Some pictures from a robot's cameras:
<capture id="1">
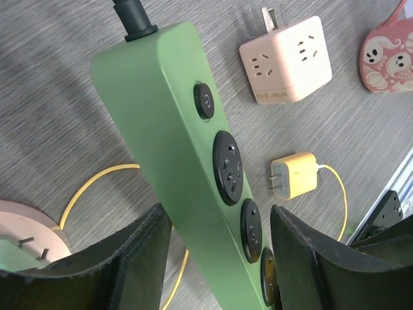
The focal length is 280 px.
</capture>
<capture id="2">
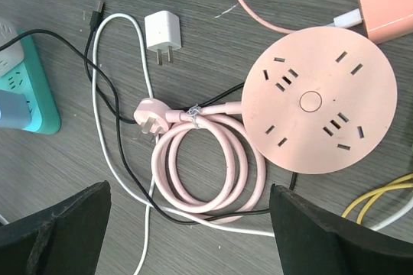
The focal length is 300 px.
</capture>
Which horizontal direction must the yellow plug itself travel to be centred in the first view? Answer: Left
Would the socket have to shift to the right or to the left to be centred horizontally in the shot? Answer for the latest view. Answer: Left
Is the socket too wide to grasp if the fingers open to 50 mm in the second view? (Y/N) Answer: Y
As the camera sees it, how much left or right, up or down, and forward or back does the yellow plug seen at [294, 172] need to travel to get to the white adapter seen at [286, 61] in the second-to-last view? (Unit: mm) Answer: 21 mm to the left, 88 mm up, 65 mm back
